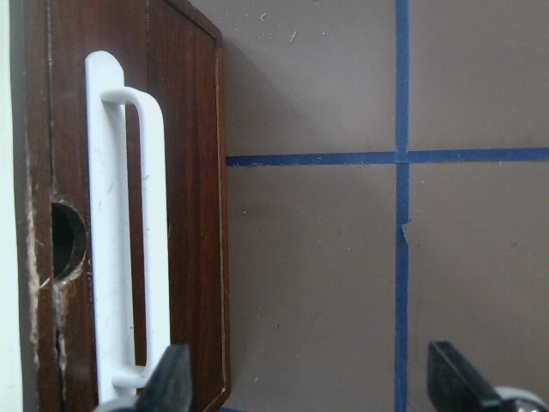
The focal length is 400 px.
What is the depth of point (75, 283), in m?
0.205
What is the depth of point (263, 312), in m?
0.369
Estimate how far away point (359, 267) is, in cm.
33.9
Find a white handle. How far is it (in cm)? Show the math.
Pixel: (118, 373)
Edge pixels: (91, 227), (166, 224)
Size in the image = √((166 − 91)² + (227 − 224)²) = 75 px
Physical size ≈ 4.0 cm
Depth = focal length × physical size / size in the image = 400 × 4.0 / 75 = 21.3 cm
